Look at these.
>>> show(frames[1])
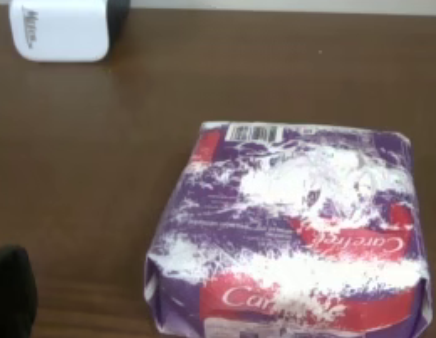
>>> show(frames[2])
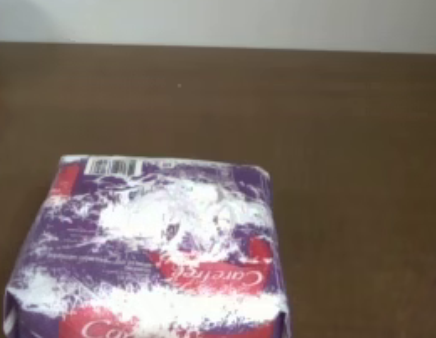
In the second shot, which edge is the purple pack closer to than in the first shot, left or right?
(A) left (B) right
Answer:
A
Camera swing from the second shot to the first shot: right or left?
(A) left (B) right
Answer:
A
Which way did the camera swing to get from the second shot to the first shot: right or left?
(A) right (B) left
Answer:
B
